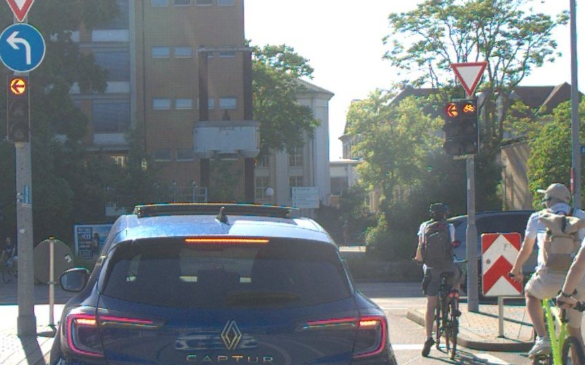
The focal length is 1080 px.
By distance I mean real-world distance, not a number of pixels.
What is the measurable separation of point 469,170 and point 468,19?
3058 cm

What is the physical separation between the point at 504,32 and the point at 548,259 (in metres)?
59.1

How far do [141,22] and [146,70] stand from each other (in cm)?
343

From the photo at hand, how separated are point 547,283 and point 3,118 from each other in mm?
58278

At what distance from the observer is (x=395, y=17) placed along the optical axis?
69511 millimetres

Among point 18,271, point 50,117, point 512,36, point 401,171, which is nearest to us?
point 18,271

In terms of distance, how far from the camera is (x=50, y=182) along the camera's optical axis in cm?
5322

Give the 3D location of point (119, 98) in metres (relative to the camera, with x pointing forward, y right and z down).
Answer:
(79.05, -12.67, -5.89)

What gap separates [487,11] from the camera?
66233 millimetres

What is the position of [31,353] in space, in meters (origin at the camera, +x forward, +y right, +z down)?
(11.41, -2.79, 1.75)

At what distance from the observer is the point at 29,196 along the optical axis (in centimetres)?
5199

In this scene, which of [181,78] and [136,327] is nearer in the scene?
[136,327]

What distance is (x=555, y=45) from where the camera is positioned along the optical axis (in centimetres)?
7270

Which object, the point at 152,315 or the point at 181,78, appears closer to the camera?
the point at 152,315

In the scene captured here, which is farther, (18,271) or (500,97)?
(500,97)

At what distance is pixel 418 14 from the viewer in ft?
231

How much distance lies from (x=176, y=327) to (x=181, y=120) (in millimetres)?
75139

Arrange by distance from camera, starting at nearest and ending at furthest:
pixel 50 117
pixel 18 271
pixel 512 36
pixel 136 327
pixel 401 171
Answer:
1. pixel 136 327
2. pixel 18 271
3. pixel 50 117
4. pixel 512 36
5. pixel 401 171

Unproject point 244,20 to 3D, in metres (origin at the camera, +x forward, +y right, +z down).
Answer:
(80.26, -3.55, -11.38)

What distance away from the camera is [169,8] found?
7963 cm

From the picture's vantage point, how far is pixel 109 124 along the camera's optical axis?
79.0 meters

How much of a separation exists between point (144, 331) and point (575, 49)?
23012 mm

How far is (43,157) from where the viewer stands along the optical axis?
52.0 metres
